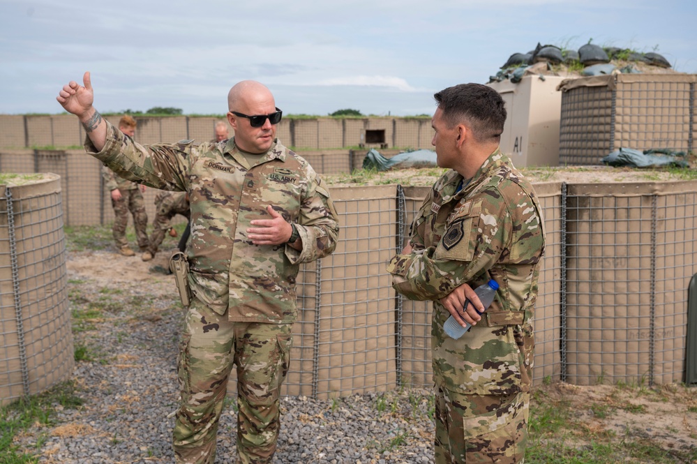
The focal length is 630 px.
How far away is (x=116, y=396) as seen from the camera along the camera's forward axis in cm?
448

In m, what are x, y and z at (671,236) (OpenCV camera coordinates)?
(2.49, 0.03, 4.83)

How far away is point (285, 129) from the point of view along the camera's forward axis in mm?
19828

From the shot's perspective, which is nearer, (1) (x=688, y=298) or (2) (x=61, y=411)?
(2) (x=61, y=411)

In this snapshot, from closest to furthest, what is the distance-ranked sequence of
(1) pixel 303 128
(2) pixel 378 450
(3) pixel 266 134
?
(3) pixel 266 134 < (2) pixel 378 450 < (1) pixel 303 128

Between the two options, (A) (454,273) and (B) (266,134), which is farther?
(B) (266,134)

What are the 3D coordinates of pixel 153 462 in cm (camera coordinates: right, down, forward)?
(-111, 132, 358)

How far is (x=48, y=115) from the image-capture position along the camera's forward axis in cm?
1950

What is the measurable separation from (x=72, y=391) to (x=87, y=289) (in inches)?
132

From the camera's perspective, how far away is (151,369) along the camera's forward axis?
5.04 metres

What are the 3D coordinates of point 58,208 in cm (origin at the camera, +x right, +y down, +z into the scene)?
(-215, -17, 464)

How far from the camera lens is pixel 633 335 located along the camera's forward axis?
484 centimetres

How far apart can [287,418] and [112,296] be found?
4.02 meters

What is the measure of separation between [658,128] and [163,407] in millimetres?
6141

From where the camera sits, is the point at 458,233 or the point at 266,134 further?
the point at 266,134

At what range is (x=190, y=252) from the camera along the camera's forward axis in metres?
3.22

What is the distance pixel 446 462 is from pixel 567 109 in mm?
6653

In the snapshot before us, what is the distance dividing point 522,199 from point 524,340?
1.96ft

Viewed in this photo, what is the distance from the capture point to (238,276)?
3.12m

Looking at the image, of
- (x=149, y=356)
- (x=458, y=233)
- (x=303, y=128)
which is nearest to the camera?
(x=458, y=233)

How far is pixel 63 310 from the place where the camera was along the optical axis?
4637 millimetres

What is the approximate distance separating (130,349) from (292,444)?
2346 millimetres

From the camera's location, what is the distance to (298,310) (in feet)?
14.2
